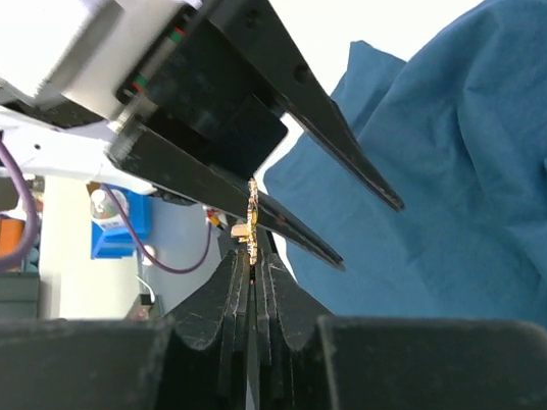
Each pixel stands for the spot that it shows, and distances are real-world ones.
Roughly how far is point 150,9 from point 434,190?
253 millimetres

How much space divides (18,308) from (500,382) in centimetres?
241.8

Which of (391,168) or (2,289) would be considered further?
(2,289)

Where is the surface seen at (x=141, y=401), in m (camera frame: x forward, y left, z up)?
(0.030, 0.010, -0.015)

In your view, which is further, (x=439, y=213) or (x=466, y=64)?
(x=439, y=213)

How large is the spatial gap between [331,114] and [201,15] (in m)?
0.067

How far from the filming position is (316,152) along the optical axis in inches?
19.52

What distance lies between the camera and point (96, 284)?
1.357m

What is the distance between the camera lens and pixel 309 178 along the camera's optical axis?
1.652ft

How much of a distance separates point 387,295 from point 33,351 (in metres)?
0.383

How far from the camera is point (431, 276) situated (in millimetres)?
342

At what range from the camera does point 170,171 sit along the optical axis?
167 mm

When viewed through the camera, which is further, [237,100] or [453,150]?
[453,150]

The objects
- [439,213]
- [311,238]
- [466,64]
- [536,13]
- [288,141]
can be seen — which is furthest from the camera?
[288,141]

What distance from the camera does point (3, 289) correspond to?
1.999m

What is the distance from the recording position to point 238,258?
0.421ft

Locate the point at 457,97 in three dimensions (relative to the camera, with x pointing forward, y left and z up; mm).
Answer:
(287, -130, 76)

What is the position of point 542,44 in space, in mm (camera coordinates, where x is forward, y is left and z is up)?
(249, -165, 99)

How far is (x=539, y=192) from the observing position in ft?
0.761

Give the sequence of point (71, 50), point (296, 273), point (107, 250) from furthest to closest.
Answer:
point (107, 250) > point (296, 273) > point (71, 50)

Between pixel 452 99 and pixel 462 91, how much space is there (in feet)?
0.099

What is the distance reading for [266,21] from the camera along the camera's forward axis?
15.4 cm

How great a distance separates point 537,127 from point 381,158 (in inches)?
4.50
